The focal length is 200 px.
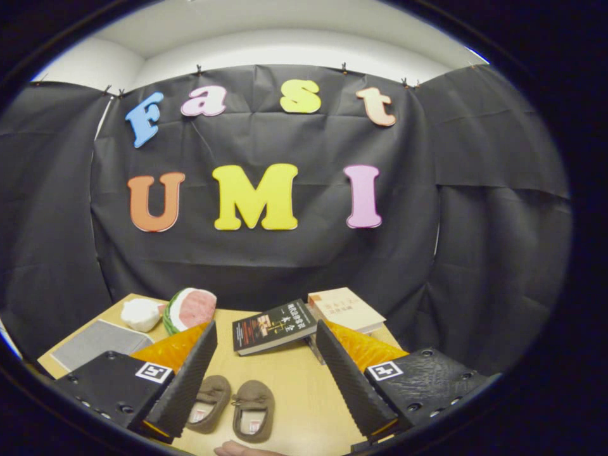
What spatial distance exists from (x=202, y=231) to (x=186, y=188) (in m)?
0.238

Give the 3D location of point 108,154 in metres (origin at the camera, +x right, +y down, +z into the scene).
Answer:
(-1.082, -0.510, 0.669)

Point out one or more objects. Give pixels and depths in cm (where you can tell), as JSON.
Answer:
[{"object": "light book", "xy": [346, 309], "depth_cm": 56.4}, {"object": "watermelon-slice toy", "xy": [190, 308], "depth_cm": 52.9}, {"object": "grey mat", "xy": [99, 344]}, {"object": "wooden table", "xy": [298, 386]}, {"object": "dark book", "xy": [274, 326], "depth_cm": 53.1}]

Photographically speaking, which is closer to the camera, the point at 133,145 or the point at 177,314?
the point at 177,314

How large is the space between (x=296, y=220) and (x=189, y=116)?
804 mm

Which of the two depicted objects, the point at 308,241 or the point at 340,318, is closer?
the point at 340,318

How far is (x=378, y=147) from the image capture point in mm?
850

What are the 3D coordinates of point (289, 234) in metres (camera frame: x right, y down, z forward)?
(-0.061, 0.028, 0.843)

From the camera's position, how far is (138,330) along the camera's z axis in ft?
1.389

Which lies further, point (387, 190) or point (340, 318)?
point (387, 190)

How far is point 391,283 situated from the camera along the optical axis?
2.935ft

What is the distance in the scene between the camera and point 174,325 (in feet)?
1.428

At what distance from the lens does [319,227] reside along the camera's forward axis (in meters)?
0.849

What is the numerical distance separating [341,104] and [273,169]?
539 mm

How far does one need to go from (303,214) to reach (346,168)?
30.0cm

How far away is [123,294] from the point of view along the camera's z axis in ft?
2.465

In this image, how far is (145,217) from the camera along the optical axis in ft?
2.496

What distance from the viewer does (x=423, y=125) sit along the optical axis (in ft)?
2.764
